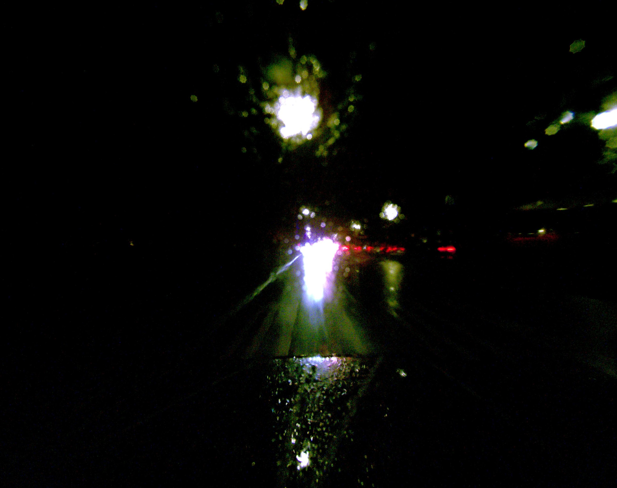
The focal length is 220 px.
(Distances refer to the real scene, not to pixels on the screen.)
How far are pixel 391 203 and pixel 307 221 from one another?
4444 centimetres

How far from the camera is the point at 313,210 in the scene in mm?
28415

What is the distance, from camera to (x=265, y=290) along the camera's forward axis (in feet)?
27.4

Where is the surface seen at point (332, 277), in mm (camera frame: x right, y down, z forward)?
(1197, 1599, 11302)

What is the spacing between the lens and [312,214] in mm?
29917

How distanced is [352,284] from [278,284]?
3.19 metres

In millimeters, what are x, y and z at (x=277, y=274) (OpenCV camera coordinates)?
(-1756, 1531, 11670)

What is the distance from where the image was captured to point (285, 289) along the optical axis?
8318 mm

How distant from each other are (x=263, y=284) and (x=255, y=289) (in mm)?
924

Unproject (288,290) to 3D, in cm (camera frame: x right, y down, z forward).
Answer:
(-80, 164, 817)

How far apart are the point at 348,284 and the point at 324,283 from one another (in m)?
1.06

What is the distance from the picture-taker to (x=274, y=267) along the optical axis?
48.8 ft

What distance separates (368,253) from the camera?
103ft

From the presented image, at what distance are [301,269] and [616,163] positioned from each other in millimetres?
32512

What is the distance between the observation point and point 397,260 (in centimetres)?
1860

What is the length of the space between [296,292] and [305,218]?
41884 millimetres

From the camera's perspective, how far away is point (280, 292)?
787 centimetres

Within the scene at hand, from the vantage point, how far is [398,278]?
1037cm
